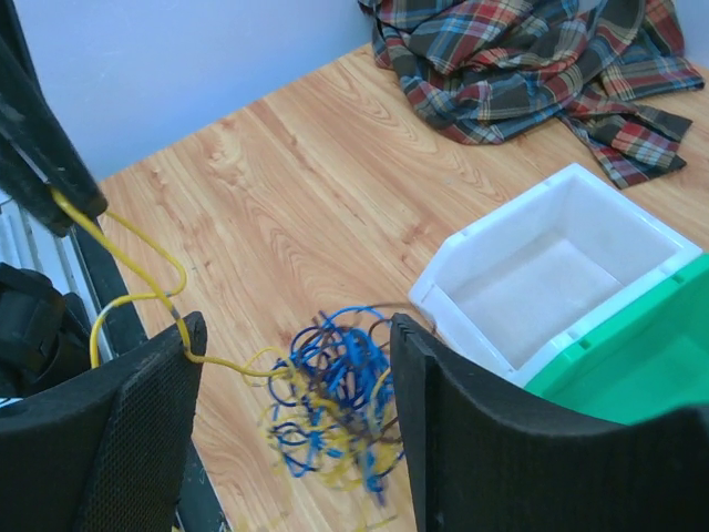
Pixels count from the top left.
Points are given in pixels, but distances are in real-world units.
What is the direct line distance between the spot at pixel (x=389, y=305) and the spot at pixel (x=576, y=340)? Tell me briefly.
My estimate is 17.1 centimetres.
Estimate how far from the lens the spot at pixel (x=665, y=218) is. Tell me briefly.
Roughly 48.2 centimetres.
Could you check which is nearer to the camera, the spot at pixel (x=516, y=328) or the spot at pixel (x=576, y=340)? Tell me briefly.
The spot at pixel (x=576, y=340).
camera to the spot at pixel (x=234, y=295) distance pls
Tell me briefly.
Around 48.0 centimetres.
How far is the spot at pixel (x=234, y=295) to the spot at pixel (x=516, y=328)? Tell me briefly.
Somewhere around 27.1 centimetres.
